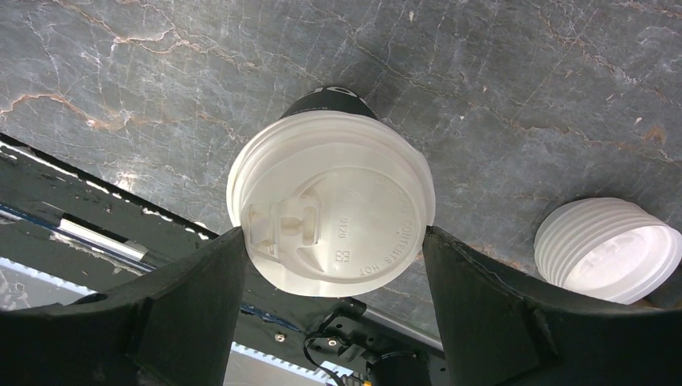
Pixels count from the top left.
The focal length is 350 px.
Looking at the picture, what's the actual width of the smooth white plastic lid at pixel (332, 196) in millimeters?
87 mm
